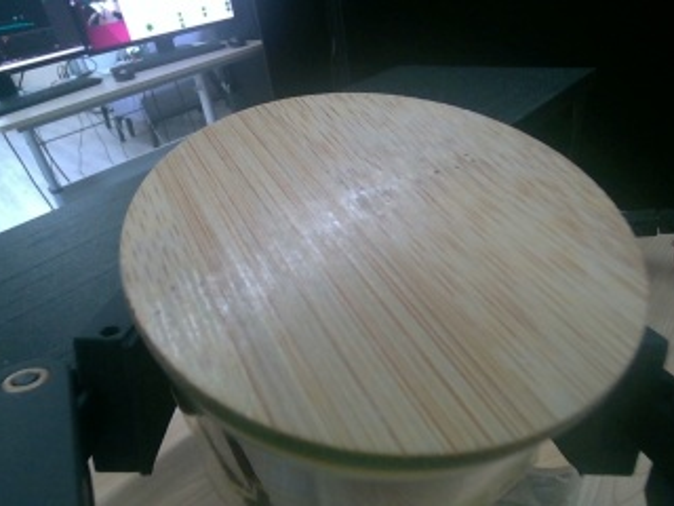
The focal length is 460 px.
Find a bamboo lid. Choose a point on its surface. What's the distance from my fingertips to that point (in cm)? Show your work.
Where the fingertips would meet: pixel (343, 283), depth ≈ 11.4 cm
Bamboo lid: pixel (384, 277), depth ≈ 7.3 cm
Ahead = object depth - fingertip depth = 7.3 - 11.4 = -4.1 cm
Right of the fingertips ≈ 0.3 cm
Down from the fingertips ≈ -0.4 cm
Distance = sqrt(ahead^2 + right^2 + down^2) = sqrt((-4.1)^2 + 0.3^2 + (-0.4)^2) = 4.1 cm
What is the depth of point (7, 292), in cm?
22.4
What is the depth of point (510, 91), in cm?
35.4
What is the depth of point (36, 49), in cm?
158.5
